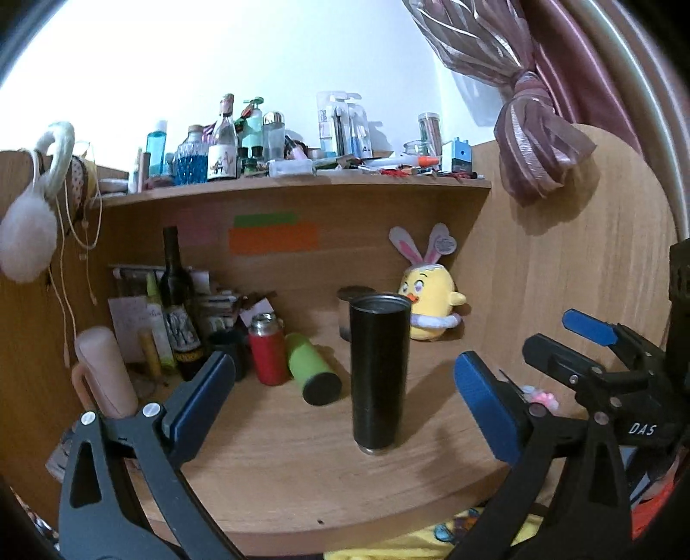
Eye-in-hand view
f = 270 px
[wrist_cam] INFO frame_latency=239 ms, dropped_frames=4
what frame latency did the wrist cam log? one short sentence The logged frame latency was 239 ms.
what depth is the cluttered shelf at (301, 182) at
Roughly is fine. Roughly 380 mm.
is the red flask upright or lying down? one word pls Upright
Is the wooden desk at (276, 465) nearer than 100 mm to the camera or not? No.
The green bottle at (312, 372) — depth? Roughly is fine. Roughly 396 mm.
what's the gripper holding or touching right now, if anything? nothing, jaws are empty
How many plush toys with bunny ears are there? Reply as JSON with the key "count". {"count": 1}
